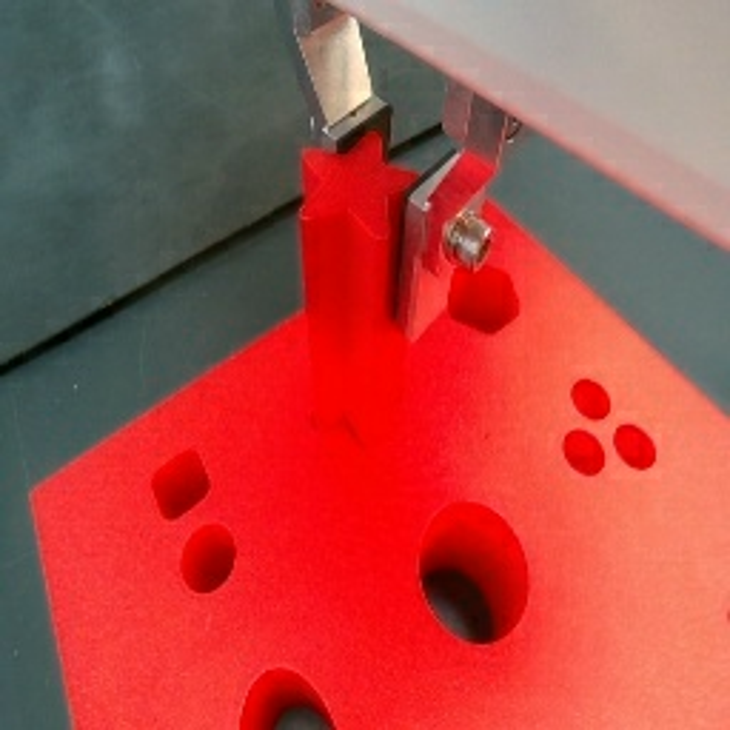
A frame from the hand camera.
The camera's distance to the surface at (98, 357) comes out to 25.5cm.
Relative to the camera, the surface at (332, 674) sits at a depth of 13.2cm.
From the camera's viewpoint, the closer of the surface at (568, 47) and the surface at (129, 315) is the surface at (568, 47).
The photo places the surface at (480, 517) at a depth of 15.9cm.
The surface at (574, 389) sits 18.2cm from the camera.
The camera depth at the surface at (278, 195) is 31.0cm.
